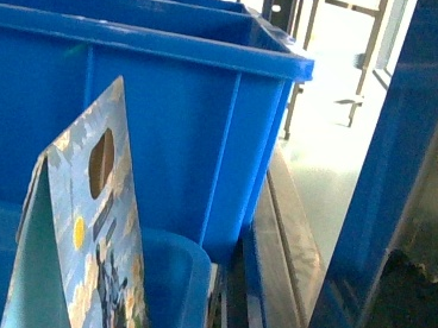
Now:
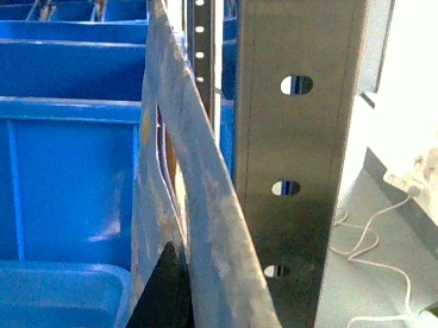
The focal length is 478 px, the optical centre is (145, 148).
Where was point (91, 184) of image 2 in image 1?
[170, 135]
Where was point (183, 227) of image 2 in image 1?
moved
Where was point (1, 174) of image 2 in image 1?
[69, 108]
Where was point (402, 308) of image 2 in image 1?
out of view
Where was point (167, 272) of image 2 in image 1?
on the gripper
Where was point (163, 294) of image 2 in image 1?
on the gripper
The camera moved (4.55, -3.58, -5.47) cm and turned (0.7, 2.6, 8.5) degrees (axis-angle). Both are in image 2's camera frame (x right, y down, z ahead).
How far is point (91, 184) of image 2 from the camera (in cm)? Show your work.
In image 1: (170, 135)
Lens distortion: small
With the camera's turn undone = (170, 135) rotated by (-0.7, -2.6, -8.5) degrees = (147, 139)
Shift in x = 147 - 91 = 56 px
Pixels from centre = 147 - 145 = 2 px
Depth = (focal length × move right - pixels from centre × move ahead) / shift = (478 × 4.55 - 2 × (-5.47)) / 56 = (2174.9 - (-10.94)) / 56 = 2185.84 / 56 = 39.0 cm
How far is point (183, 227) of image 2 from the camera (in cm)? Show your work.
In image 1: it moved, so can't triangulate
Depth ≈ 9.3 cm
